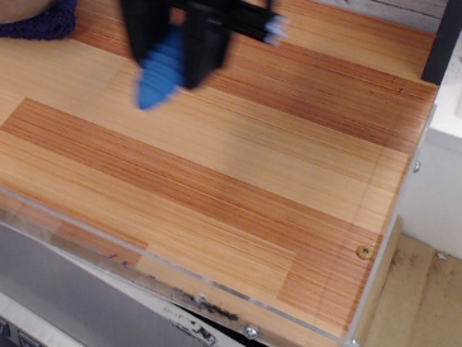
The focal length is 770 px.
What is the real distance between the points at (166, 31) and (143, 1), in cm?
3.1
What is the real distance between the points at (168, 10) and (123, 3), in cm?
2.9
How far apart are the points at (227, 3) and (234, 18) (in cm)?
0.8
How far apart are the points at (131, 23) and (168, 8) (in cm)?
2.5
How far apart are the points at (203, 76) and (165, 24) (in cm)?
4.2
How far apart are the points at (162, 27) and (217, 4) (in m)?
0.057
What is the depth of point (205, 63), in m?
0.351
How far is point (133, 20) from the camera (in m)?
0.367
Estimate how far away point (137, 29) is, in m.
0.369
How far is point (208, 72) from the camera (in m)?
0.370
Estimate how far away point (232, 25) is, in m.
0.339
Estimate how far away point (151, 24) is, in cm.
37.6
